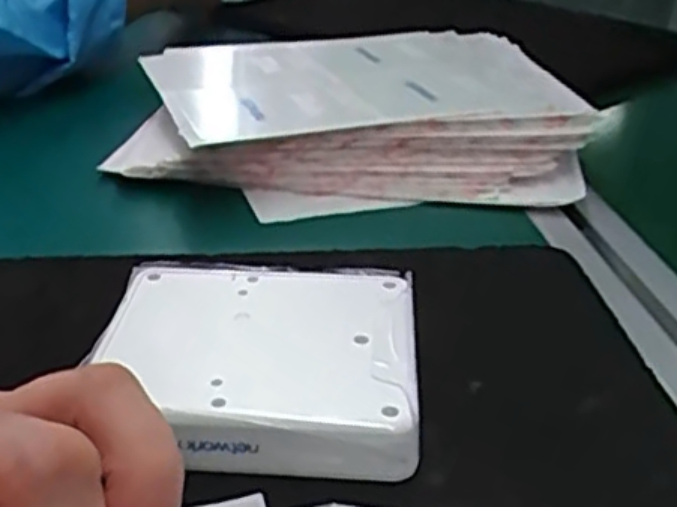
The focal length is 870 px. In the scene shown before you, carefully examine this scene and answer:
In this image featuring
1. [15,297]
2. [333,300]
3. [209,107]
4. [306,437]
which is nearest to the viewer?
[306,437]

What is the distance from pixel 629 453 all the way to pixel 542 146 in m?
0.21

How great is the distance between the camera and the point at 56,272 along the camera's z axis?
33.6 centimetres

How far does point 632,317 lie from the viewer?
33.4 cm

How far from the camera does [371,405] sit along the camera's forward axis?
0.775 ft

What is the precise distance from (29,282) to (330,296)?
120 mm

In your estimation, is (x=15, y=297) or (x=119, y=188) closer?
(x=15, y=297)

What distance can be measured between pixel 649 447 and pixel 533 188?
0.20 metres

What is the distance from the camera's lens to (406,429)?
9.12 inches

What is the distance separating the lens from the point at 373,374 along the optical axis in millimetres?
249

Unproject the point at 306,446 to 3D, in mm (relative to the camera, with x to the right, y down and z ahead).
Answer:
(-8, 51, 231)

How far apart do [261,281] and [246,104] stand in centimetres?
17.5

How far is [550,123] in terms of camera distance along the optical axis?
432mm

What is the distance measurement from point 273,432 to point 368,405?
2.7cm

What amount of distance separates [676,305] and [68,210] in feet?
0.93

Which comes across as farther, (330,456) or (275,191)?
(275,191)

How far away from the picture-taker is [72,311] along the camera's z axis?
307 millimetres

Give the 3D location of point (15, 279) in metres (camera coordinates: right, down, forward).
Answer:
(-0.122, 0.010, 0.326)

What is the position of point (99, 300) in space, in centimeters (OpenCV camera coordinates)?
(-8.6, 1.7, 31.3)

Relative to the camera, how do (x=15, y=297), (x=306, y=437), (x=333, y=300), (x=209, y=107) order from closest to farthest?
1. (x=306, y=437)
2. (x=333, y=300)
3. (x=15, y=297)
4. (x=209, y=107)

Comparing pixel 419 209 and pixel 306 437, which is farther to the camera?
pixel 419 209

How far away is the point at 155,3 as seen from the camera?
0.72 metres

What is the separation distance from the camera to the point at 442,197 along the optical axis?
1.379 ft
